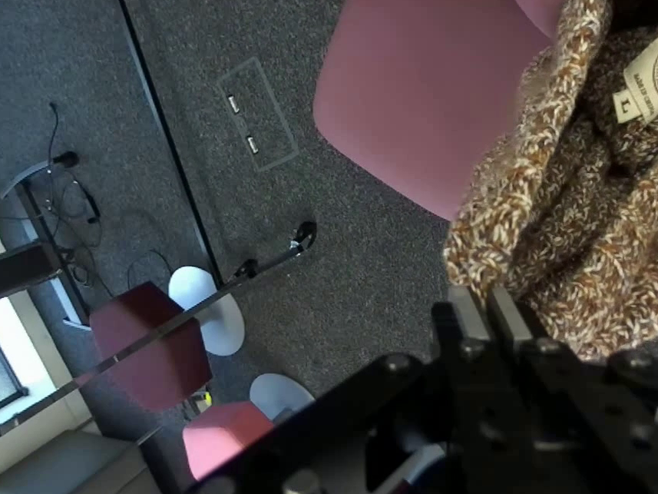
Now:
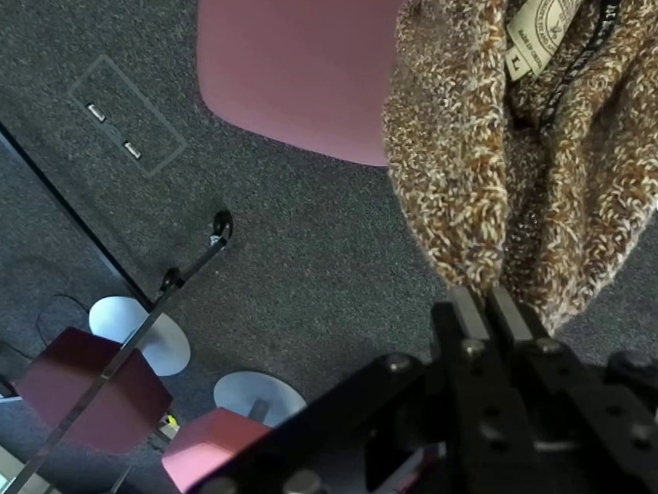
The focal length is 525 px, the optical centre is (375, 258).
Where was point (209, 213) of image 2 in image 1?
[298, 219]
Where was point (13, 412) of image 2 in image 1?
[85, 341]
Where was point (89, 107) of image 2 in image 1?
[229, 98]
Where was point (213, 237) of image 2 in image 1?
[293, 242]
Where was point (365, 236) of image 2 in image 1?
[431, 286]
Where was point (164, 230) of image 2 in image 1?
[256, 222]
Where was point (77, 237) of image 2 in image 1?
[184, 205]
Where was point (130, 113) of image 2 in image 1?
[260, 112]
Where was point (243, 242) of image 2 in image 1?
[320, 255]
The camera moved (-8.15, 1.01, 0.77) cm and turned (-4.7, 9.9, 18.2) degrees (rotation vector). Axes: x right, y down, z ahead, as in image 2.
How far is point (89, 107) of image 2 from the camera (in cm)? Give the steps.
In image 1: (229, 98)
Lens distortion: small
Without the rotation = (229, 98) rotated by (4.7, -9.9, -18.2) degrees = (65, 111)
Disparity in x = 65 - 89 = -24 px
Pixels from centre = 65 - 375 = -310 px
Depth = (focal length · move right - pixels from centre · move ahead) / disparity = (525 · (-8.15) - (-310) · 0.77) / (-24) = (-4278.75 - (-238.7)) / (-24) = -4040.05 / (-24) = 168.3 cm
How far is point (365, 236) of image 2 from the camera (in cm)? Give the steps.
In image 1: (431, 286)
Lens distortion: small
Without the rotation = (431, 286) rotated by (4.7, -9.9, -18.2) degrees = (341, 239)
Disparity in x = 341 - 365 = -24 px
Pixels from centre = 341 - 375 = -34 px
Depth = (focal length · move right - pixels from centre · move ahead) / disparity = (525 · (-8.15) - (-34) · 0.77) / (-24) = (-4278.75 - (-26.18)) / (-24) = -4252.57 / (-24) = 177.2 cm
